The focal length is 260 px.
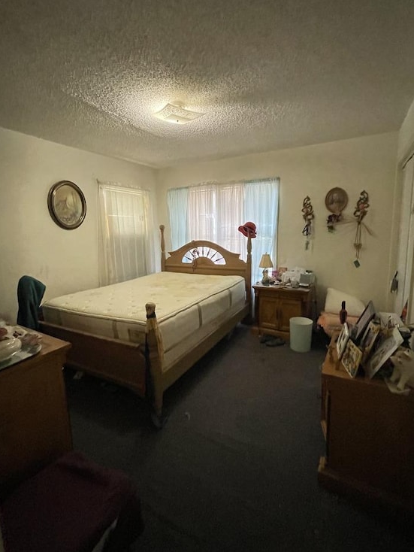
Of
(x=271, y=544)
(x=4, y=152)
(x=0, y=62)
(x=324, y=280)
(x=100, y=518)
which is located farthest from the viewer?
(x=324, y=280)

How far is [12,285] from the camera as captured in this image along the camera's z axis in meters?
2.90

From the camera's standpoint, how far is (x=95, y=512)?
926mm

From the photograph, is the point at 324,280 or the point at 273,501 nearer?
the point at 273,501

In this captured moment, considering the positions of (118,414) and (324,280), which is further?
(324,280)

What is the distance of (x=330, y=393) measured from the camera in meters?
1.37

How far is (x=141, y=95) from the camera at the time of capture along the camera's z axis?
6.66 feet

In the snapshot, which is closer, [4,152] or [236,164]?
[4,152]

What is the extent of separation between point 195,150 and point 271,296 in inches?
89.2

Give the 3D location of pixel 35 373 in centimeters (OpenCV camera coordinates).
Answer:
(-79, 45, 120)

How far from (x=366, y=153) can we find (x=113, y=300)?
340 centimetres

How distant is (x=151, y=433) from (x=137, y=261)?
9.79 ft

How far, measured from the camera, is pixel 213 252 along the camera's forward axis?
4238 millimetres

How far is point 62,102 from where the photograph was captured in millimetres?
2186

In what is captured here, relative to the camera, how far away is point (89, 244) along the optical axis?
3.66 meters

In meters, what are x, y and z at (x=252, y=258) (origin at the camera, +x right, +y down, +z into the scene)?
(0.69, -0.28, 3.90)

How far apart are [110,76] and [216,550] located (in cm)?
280

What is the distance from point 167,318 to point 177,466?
98cm

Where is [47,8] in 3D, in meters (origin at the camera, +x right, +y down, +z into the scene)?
(-0.78, -1.31, 1.24)

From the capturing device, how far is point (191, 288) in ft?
10.5

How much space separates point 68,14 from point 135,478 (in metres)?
2.53

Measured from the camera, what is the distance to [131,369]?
2011 millimetres

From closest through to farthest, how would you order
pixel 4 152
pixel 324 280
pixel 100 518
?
pixel 100 518 < pixel 4 152 < pixel 324 280
